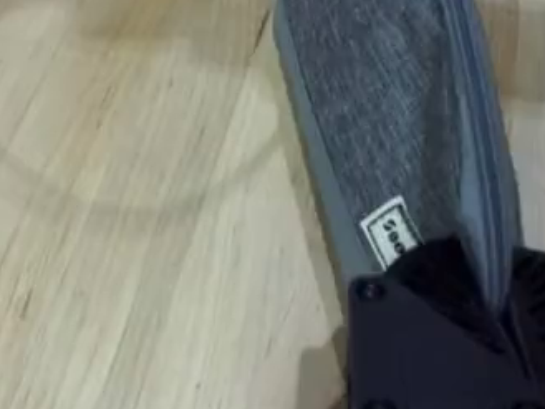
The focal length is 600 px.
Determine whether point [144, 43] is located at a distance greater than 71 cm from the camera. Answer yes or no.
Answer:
No.
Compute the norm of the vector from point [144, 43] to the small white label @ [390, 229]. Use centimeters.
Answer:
18.2 cm.
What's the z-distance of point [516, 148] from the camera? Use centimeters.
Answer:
29.4 cm.
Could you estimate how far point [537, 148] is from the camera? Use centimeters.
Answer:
29.4 cm.
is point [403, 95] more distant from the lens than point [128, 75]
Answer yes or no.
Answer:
No.
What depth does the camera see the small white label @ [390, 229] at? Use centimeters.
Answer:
20.0 cm.
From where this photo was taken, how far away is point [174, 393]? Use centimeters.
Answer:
24.0 cm.
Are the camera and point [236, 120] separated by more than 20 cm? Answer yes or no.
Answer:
Yes.
